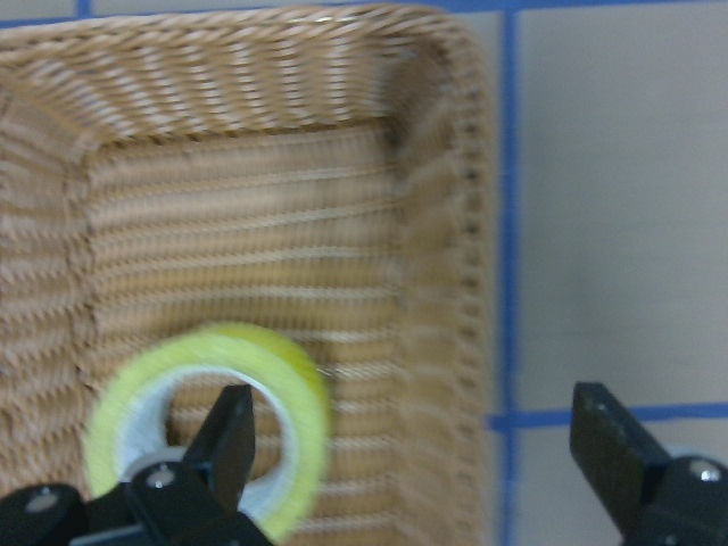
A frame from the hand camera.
Looking through the camera, the spot at pixel x=303, y=423 is about 26.4 centimeters away.
Looking through the camera, the spot at pixel x=428, y=138 is about 27.2 centimeters away.
The spot at pixel x=85, y=332 sits 30.7 centimeters from the camera.
The distance of the spot at pixel x=303, y=423 from the spot at pixel x=85, y=332 is about 14.4 centimeters.
Measured in 3D, the distance from the spot at pixel x=610, y=234 to the spot at pixel x=428, y=138 is 13.9 centimeters.
